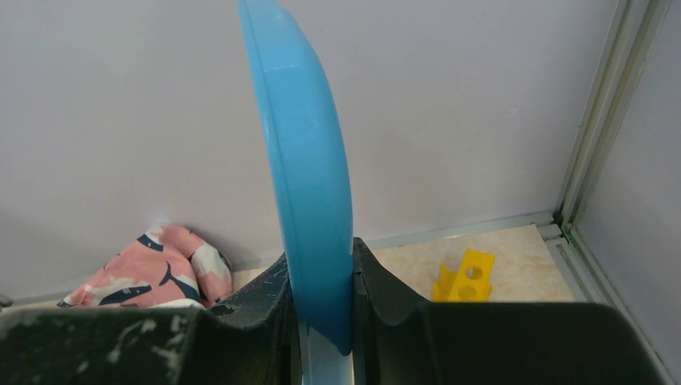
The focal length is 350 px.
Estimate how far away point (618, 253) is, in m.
0.512
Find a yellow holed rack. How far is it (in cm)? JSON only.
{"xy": [462, 286], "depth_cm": 45.0}
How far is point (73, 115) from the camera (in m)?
0.465
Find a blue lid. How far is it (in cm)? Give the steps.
Position in the image: (299, 118)
Edge pixels: (273, 181), (347, 167)
Apparent span = √((347 - 273)² + (181 - 167)²) = 75 px
Actual span ≈ 2.0 cm
Distance = focal length × actual span / apparent span = 350 × 2.0 / 75 = 9.3 cm
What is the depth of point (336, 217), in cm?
9.2
